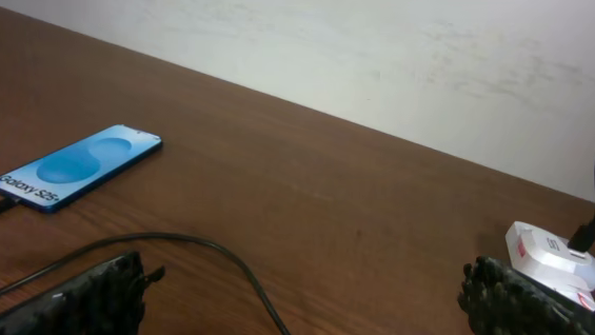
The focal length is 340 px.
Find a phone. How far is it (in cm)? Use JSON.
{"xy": [46, 183], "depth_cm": 32.9}
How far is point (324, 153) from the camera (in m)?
0.52
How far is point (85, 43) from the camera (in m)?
0.70
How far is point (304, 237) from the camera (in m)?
0.35
